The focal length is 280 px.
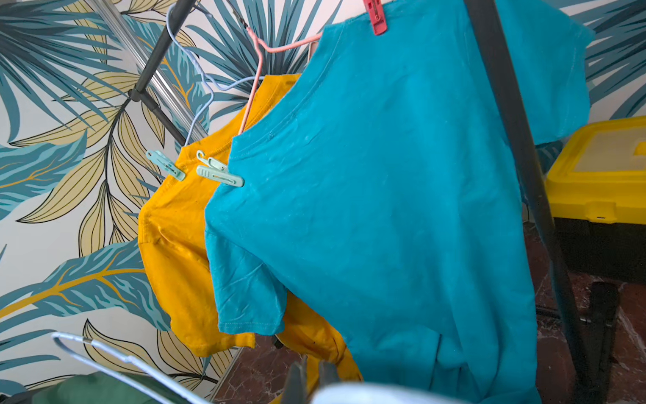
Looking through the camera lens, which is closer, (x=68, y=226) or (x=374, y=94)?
(x=374, y=94)

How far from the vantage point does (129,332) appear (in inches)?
26.21

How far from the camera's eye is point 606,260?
0.430 meters

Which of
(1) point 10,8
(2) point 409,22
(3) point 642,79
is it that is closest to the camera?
(2) point 409,22

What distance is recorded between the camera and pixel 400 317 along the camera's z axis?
45.6cm

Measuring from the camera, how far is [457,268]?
37.8cm

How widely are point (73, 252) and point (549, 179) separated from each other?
920 millimetres

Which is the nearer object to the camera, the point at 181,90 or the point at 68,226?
the point at 68,226

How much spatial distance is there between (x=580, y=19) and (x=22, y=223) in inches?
41.53

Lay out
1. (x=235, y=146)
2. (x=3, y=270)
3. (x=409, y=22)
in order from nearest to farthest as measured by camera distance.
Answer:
(x=409, y=22) < (x=235, y=146) < (x=3, y=270)

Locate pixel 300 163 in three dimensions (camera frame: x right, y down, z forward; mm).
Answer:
(-28, -42, 343)

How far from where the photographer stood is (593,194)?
0.390 meters

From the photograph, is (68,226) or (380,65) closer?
(380,65)

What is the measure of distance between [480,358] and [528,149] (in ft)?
0.980

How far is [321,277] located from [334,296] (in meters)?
0.046

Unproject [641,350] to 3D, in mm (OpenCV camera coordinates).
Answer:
(403, 176, 373)

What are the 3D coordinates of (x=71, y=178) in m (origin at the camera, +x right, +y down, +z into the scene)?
(-0.584, -0.050, 0.637)

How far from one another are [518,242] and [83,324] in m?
0.833

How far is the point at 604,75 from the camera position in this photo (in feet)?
1.573

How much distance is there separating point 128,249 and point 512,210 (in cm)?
80.6

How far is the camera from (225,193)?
1.236 ft

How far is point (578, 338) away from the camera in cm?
31.7

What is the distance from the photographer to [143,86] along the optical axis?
0.510m
